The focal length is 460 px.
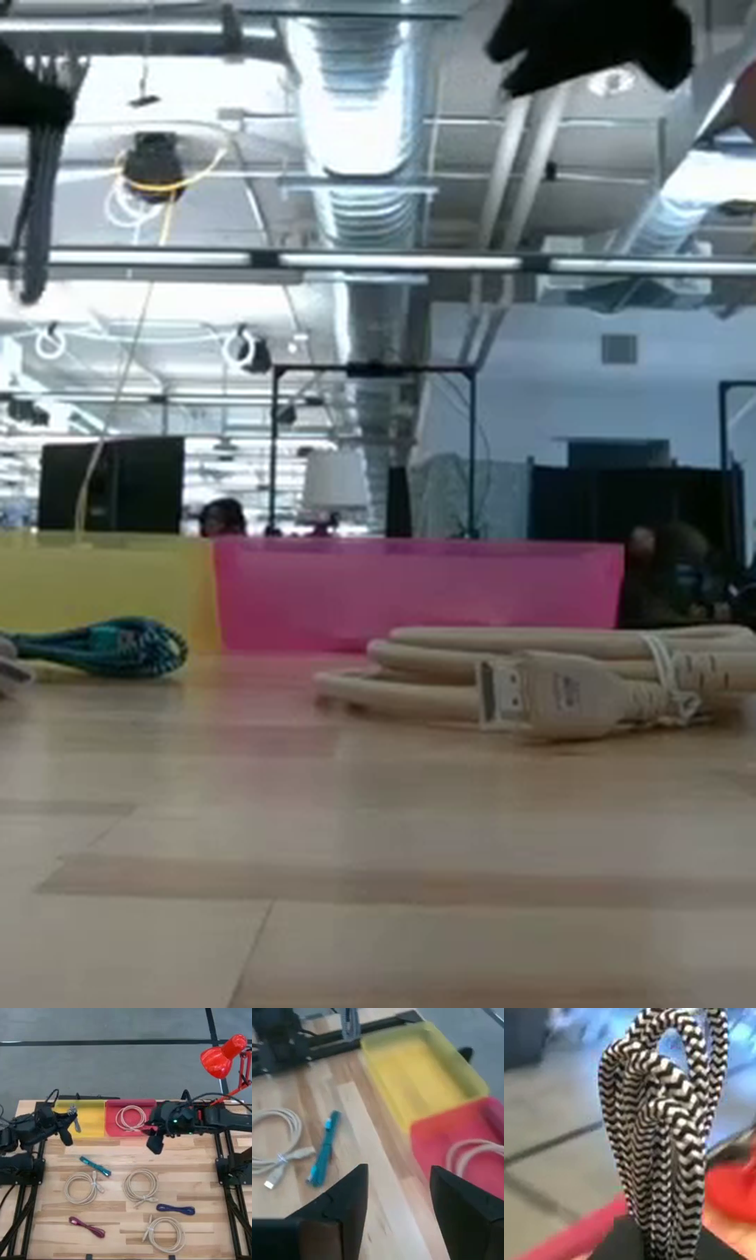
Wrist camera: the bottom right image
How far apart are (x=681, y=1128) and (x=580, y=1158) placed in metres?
2.505

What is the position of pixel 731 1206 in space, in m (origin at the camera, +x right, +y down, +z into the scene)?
(0.145, 0.105, 0.662)

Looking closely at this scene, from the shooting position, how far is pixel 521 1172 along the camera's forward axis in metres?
2.343

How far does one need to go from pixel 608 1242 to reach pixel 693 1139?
0.027m

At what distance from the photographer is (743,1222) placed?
0.662 meters

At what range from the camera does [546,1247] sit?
47.8 cm

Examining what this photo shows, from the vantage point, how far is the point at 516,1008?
3.585 meters

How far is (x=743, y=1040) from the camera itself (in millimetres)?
4988

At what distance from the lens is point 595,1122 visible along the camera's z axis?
9.893 ft

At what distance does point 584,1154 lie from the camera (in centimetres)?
262.3

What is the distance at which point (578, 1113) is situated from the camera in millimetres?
3127

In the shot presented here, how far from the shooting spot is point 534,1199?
84.44 inches

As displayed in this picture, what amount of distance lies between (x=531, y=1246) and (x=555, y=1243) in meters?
1.437

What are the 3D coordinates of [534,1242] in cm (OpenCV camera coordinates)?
(-39.3, 44.6, 186.7)

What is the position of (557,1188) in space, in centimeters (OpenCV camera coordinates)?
(-35.9, 26.9, 226.0)

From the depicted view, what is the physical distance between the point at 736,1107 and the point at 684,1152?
11.752ft

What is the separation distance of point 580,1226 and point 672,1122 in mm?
455

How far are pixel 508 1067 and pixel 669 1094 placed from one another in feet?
12.473
